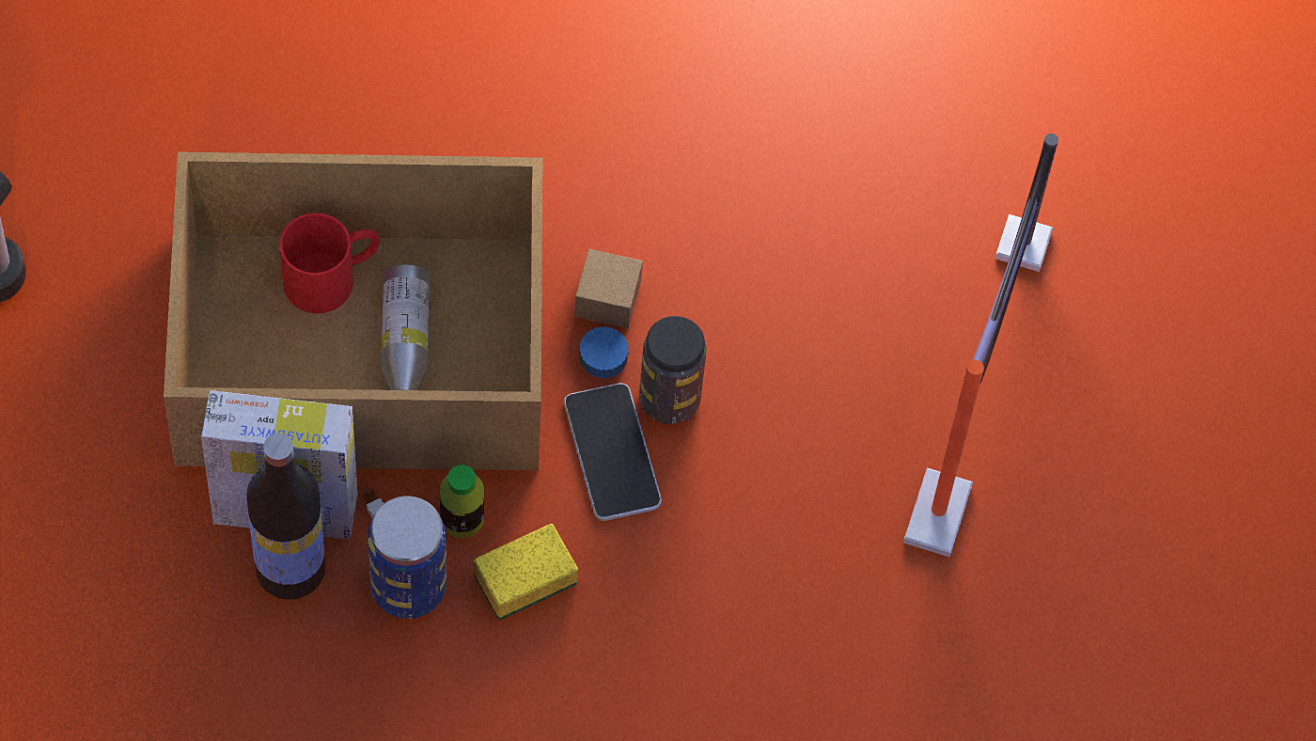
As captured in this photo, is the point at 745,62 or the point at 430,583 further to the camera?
the point at 745,62

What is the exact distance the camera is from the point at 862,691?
413.7 centimetres

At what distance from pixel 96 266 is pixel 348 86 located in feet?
1.207

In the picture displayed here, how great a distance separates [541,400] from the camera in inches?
168.48

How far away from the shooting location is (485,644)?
4.142 metres

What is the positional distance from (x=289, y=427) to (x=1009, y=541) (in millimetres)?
810

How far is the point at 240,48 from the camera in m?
4.470

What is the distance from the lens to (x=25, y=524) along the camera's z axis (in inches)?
164.69

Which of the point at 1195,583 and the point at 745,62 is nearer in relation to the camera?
the point at 1195,583

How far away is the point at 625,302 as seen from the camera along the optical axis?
14.054ft

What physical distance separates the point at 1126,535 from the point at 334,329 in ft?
2.990

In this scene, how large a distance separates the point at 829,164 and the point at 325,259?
1.942ft

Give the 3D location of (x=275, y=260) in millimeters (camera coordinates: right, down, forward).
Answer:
(-432, -124, 4341)

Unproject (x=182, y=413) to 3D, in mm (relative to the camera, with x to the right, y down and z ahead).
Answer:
(-508, 46, 4107)

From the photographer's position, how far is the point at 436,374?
4285mm

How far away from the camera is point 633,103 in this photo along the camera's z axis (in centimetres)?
445.9
